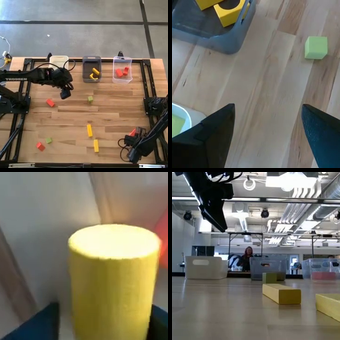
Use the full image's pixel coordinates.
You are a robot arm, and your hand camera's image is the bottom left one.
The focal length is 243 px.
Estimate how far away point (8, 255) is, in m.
0.091
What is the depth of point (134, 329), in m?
0.082
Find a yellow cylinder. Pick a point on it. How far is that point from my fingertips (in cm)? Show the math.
Where the fingertips would meet: pixel (103, 313), depth ≈ 10.9 cm
Yellow cylinder: pixel (113, 286), depth ≈ 7.2 cm
Ahead = object depth - fingertip depth = 7.2 - 10.9 = -3.7 cm
Right of the fingertips ≈ -0.1 cm
Down from the fingertips ≈ -1.4 cm
Distance = √(ahead² + right² + down²) = √((-3.7)² + (-0.1)² + (-1.4)²) = 4.0 cm
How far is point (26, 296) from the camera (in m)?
0.101
